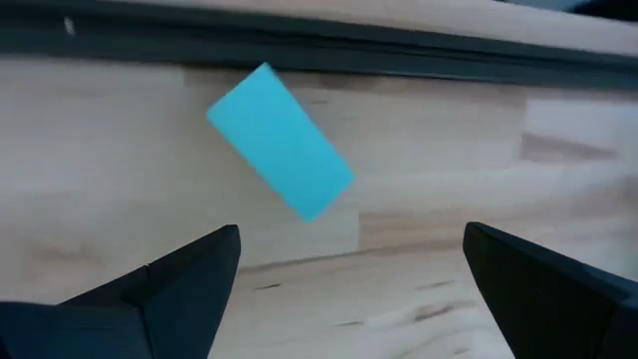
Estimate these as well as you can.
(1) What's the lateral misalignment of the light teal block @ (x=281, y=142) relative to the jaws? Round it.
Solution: The sideways correction needed to align the end effector with the light teal block @ (x=281, y=142) is 3 cm left.
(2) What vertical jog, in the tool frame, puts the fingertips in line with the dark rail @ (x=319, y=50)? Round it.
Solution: In the gripper's own frame, the vertical correction needed to align with the dark rail @ (x=319, y=50) is 6 cm up.
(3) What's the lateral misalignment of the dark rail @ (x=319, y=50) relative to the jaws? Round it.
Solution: The sideways correction needed to align the end effector with the dark rail @ (x=319, y=50) is 1 cm left.
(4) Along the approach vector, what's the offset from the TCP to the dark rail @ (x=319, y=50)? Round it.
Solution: Ignoring sideways offset, the dark rail @ (x=319, y=50) is ahead of the fingertips along the gripper's pointing direction by 6 cm.
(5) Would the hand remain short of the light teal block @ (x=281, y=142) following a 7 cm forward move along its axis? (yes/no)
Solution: No.
